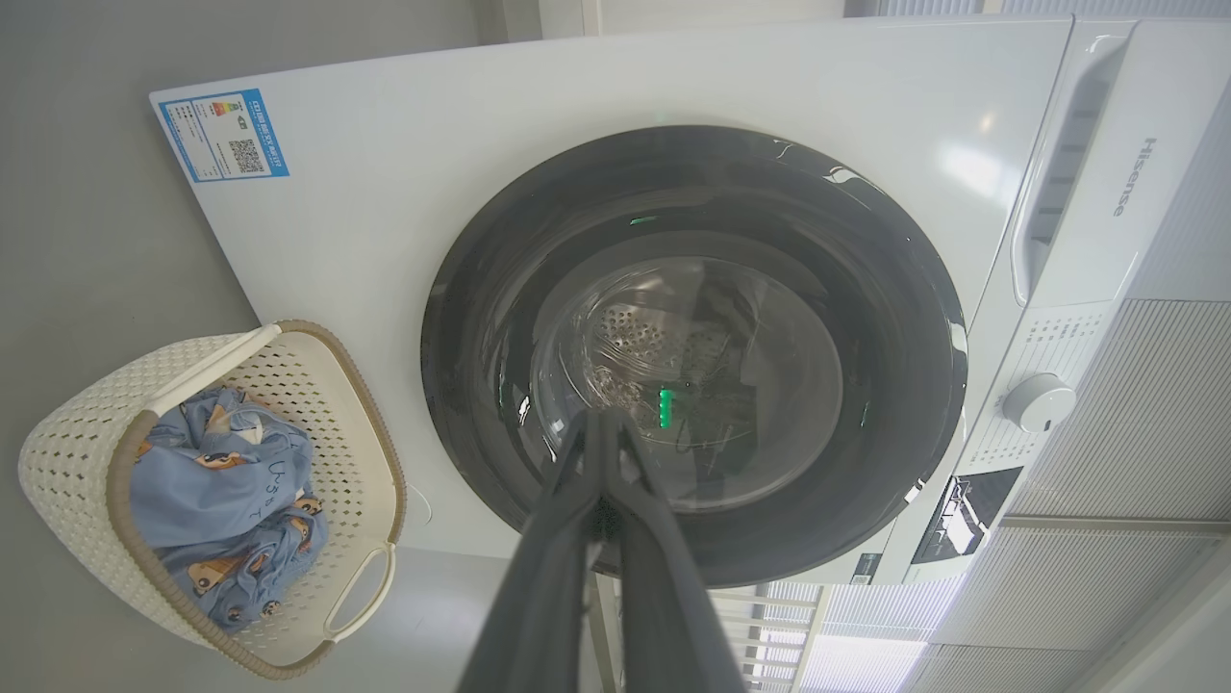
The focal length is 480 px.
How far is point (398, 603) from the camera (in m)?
0.748
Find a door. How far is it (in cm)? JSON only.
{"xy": [482, 385], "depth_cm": 42.9}
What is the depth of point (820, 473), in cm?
45.5
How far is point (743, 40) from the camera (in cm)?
29.6
